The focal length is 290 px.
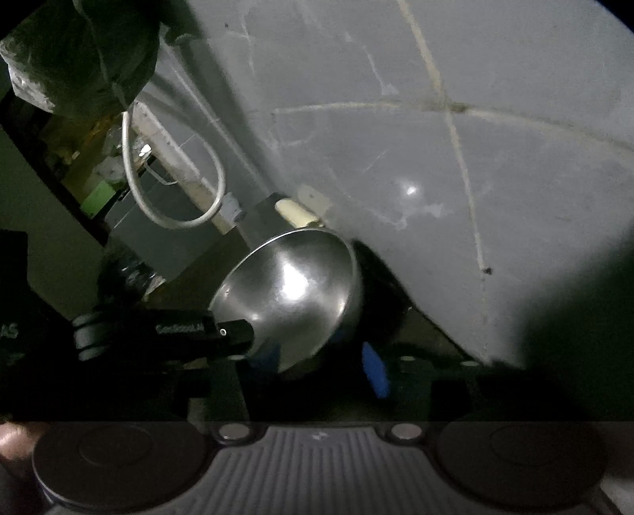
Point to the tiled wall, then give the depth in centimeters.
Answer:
[436, 178], 7.8 centimeters

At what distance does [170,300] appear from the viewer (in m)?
0.39

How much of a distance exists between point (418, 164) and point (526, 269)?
44mm

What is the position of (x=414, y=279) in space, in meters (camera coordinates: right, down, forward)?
(0.052, 0.002, 0.161)

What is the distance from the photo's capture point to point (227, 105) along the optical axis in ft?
0.89

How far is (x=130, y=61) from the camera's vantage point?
201 millimetres

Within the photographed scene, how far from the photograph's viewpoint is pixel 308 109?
11.8 centimetres

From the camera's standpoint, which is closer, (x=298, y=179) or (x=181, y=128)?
(x=298, y=179)

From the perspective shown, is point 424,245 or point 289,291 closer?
point 424,245

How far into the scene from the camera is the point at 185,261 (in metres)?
1.06

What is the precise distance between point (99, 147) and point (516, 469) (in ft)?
6.96

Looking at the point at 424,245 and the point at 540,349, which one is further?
the point at 424,245

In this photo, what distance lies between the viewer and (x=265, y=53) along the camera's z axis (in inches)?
4.08

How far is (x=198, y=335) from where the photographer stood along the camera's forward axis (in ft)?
0.46

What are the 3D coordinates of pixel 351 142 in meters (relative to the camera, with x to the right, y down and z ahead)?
(0.012, -0.053, 0.109)

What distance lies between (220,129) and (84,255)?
1632mm

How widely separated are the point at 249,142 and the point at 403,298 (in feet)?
0.89

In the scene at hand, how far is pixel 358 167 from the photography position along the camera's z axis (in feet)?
0.40
